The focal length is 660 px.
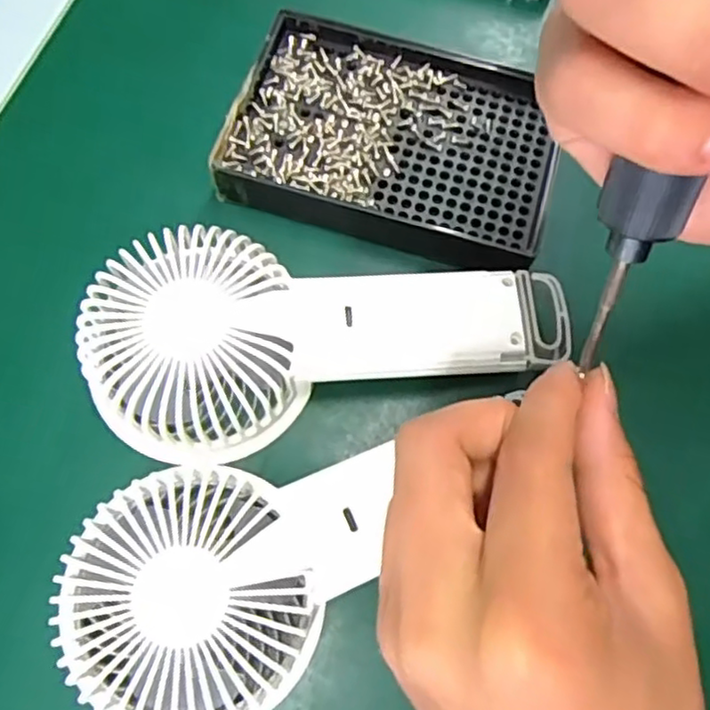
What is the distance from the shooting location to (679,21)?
115 millimetres

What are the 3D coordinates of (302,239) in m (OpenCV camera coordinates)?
(-0.023, -0.050, 0.289)

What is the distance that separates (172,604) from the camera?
201 millimetres

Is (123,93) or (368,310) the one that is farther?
(123,93)

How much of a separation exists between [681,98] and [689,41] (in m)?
0.012

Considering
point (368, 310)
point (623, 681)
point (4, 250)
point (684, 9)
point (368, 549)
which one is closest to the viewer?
point (684, 9)

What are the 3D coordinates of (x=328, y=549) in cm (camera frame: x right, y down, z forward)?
(-0.9, 6.3, 21.6)

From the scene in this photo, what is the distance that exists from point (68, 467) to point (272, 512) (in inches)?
3.68

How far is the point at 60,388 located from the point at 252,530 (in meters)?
0.113

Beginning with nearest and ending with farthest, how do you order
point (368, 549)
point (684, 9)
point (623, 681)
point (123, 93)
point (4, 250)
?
point (684, 9) → point (623, 681) → point (368, 549) → point (4, 250) → point (123, 93)

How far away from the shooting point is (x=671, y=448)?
0.847 feet

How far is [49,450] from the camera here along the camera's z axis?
26.3 centimetres

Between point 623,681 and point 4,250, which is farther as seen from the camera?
point 4,250

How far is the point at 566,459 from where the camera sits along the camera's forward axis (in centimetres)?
16.6

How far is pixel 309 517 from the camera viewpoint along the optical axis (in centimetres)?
22.0

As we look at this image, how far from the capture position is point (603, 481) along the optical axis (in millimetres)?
181

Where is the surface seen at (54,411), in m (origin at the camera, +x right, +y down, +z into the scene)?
(-0.122, 0.023, 0.269)

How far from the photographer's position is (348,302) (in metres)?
0.245

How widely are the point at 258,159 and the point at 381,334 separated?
0.099 meters

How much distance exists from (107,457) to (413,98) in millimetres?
200

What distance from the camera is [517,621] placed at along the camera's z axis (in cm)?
13.7

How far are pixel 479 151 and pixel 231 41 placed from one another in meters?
0.138

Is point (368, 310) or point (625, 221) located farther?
point (368, 310)
